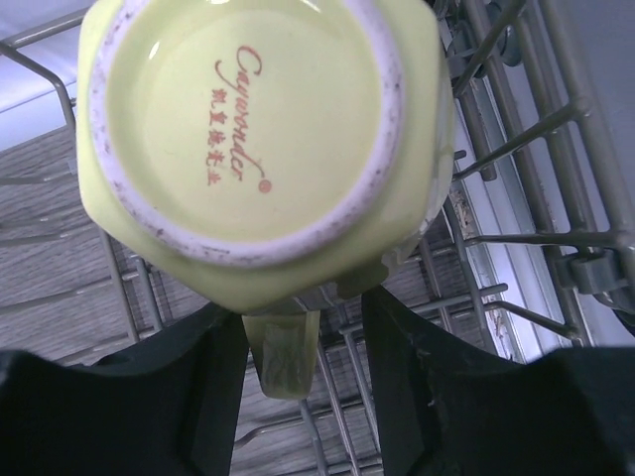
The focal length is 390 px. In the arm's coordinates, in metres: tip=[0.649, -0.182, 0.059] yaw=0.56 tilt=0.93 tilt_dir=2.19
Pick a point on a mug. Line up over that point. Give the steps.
Mug: pixel (265, 148)
Where the gripper would land: (306, 289)
Error right in the image ~ 0.003 m
Error up in the image ~ 0.027 m
Image right, in the arm's axes = (cos(yaw), sin(yaw)) = (cos(0.56), sin(0.56)) = (0.847, 0.531)
Image up, in the arm's axes = (-sin(yaw), cos(yaw)) = (-0.531, 0.847)
Move = error right * image right + error up * image up = 0.003 * (0.847, 0.531) + 0.027 * (-0.531, 0.847) = (-0.012, 0.024) m
Goal = tip + move = (0.649, -0.182) + (-0.012, 0.024) = (0.637, -0.158) m
Length of the move = sqrt((-0.012)**2 + 0.024**2) = 0.027 m
Already lined up (within 0.02 m)? 0.027 >= 0.02, so no
